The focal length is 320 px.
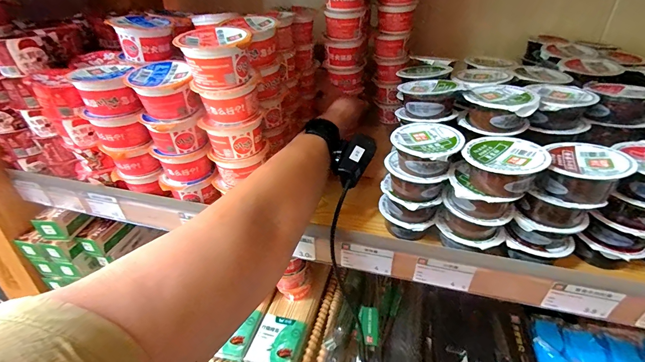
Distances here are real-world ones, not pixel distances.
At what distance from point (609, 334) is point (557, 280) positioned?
39.6 cm

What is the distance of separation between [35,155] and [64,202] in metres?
0.079

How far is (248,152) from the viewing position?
0.369 metres

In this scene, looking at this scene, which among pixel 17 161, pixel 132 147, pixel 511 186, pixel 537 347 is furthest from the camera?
pixel 537 347

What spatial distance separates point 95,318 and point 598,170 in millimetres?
369

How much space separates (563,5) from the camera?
1.961 feet

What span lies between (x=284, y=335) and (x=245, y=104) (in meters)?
0.430

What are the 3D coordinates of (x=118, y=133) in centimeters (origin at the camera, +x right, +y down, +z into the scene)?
(-24.4, -5.6, 38.0)

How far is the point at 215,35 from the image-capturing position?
1.099 feet

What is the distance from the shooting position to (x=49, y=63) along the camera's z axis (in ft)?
1.346

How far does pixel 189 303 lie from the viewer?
189 millimetres

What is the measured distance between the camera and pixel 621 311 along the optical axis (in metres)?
0.319

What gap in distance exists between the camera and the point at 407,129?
342mm

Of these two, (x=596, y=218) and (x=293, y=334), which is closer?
(x=596, y=218)

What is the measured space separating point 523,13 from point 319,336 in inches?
29.85

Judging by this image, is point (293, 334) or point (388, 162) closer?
point (388, 162)

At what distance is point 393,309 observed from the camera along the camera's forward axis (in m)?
0.662

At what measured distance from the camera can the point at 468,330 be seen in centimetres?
61.4

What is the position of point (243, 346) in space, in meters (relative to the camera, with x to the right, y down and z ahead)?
(-0.139, 0.293, 0.562)

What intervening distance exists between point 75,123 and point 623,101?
0.628 metres

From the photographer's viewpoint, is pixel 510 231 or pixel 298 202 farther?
pixel 510 231

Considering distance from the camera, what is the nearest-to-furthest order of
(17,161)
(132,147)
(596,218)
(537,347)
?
(596,218), (132,147), (17,161), (537,347)

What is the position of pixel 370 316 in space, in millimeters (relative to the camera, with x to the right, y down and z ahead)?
(92, 260, 607)
